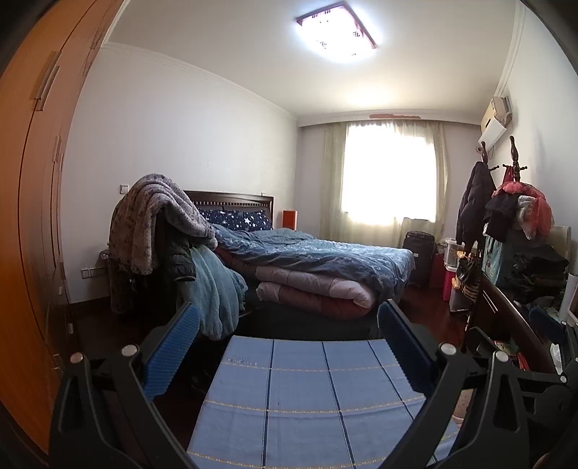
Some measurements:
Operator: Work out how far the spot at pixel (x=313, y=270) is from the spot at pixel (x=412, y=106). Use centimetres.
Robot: 324.9 centimetres
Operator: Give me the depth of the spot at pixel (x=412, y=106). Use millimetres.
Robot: 2585 millimetres
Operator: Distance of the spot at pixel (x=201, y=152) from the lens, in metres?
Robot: 2.299 metres
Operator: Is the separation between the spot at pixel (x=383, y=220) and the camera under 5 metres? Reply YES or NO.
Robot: YES
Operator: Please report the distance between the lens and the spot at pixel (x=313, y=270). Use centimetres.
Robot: 95.1 centimetres
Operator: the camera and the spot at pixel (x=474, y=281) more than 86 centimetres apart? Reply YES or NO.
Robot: YES
